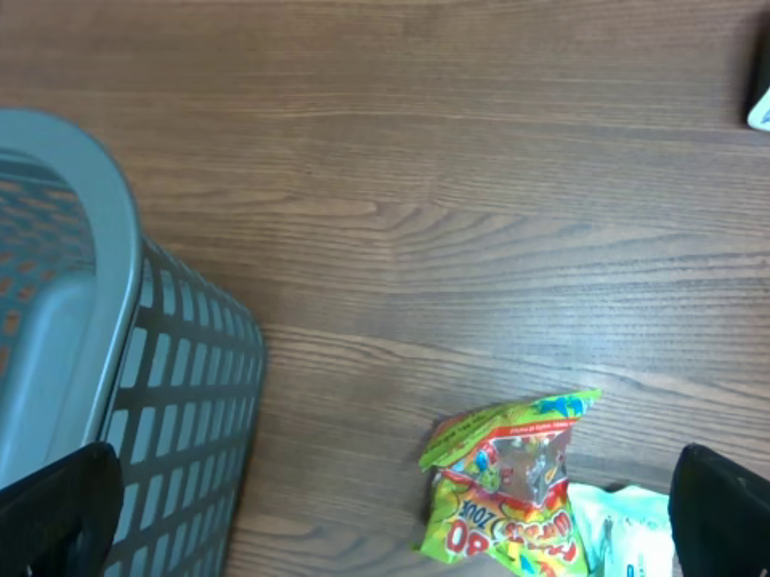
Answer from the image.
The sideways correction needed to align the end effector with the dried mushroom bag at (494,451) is 7.9 cm right.
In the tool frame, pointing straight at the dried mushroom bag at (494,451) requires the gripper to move down.
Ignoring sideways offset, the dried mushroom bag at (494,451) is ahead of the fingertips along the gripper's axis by 22.2 cm.
